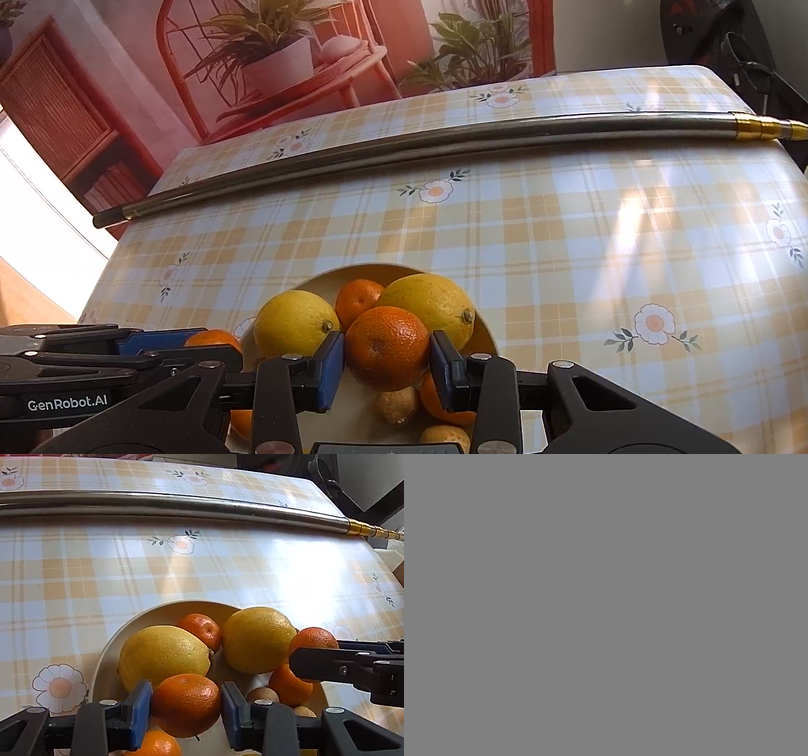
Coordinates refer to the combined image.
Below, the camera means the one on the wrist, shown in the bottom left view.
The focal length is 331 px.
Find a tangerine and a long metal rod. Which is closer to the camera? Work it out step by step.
Tangerine: pixel (185, 703), depth ≈ 12.8 cm
Long metal rod: pixel (102, 503), depth ≈ 32.9 cm
Depths: 12.8 < 32.9
Answer: tangerine
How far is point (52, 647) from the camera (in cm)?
24.0
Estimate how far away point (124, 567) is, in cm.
31.3
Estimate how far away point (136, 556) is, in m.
0.329
